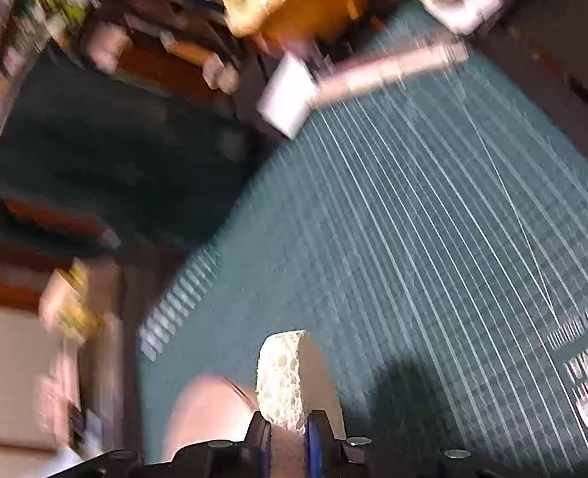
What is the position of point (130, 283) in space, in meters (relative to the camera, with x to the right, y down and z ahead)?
(-0.218, 0.055, 0.576)

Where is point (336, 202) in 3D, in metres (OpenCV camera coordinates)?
(0.026, -0.023, 0.281)

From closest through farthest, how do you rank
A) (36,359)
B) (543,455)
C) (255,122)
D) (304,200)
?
1. (543,455)
2. (304,200)
3. (255,122)
4. (36,359)

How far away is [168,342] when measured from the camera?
0.428 meters

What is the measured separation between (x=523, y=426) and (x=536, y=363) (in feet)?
0.082

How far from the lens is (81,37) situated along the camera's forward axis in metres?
1.632

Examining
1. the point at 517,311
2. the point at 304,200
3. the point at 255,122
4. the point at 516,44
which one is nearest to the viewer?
the point at 517,311

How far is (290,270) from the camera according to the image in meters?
0.299

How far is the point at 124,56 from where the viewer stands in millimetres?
1693

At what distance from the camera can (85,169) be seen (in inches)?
12.98

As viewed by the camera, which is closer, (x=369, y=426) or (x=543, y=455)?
(x=543, y=455)

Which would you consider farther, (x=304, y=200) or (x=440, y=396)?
(x=304, y=200)

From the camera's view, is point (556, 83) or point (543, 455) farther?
point (556, 83)

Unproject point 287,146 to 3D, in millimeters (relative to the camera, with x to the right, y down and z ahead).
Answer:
(-5, -72, 350)

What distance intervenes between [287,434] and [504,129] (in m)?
0.169

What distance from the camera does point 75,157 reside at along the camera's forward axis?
0.322 meters

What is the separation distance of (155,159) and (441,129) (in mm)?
223

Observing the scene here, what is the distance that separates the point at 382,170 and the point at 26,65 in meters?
0.269

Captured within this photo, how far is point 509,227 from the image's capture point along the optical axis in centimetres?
18.0

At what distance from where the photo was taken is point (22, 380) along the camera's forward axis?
151.9 cm

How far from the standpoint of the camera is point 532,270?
16.6cm

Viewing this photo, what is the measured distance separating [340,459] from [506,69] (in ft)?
0.668

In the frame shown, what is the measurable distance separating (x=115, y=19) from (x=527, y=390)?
185.2 cm
